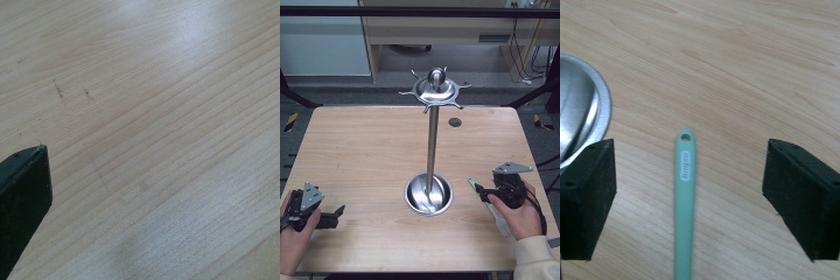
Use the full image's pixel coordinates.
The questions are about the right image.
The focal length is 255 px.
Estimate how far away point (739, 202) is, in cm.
17.9
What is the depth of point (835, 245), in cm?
7.2
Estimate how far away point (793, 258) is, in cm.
16.1
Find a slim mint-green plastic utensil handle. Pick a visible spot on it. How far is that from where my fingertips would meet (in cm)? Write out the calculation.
Where the fingertips would meet: at (689, 154), depth: about 11.2 cm
Slim mint-green plastic utensil handle: at (684, 204), depth: about 17.3 cm
Forward = object depth - fingertip depth = 17.3 - 11.2 = 6.1 cm
Right of the fingertips: about 0.1 cm
Down from the fingertips: about 3.8 cm
Total distance = sqrt(forward^2 + right^2 + down^2) = sqrt(6.1^2 + 0.1^2 + 3.8^2) = 7.2 cm
